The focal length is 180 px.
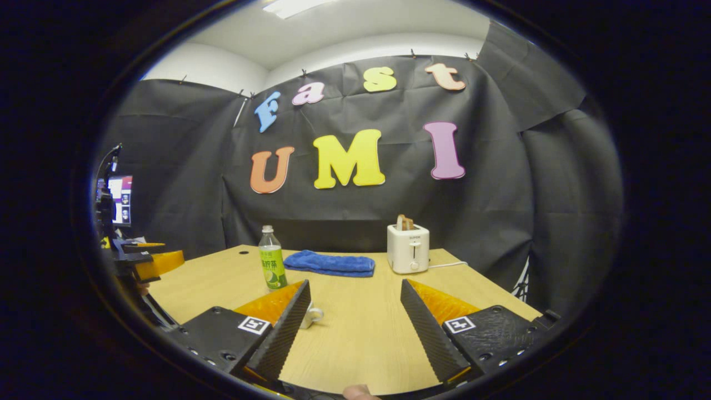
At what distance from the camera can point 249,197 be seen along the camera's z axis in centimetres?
100.2

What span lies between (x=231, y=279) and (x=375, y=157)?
86.6cm

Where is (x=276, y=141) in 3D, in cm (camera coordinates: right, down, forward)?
(-54.6, -47.7, 104.6)

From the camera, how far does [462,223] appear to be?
70.6 cm

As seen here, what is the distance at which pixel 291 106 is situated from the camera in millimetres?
1070

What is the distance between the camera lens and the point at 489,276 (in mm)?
615

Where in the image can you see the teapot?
(311, 315)

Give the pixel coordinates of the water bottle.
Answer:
(271, 266)

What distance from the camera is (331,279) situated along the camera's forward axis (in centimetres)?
54.0

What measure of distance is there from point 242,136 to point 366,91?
1.033 meters

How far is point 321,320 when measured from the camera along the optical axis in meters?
0.306

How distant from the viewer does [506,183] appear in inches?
24.05

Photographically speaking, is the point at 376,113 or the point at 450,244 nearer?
the point at 450,244

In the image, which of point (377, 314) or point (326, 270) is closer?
point (377, 314)

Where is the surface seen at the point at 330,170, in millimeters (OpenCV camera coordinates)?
(-143, -203, 912)

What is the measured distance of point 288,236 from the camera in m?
0.936

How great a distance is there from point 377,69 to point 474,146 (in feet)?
2.952

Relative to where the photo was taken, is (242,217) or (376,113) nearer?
(376,113)

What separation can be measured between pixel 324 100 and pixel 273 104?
1.633 ft
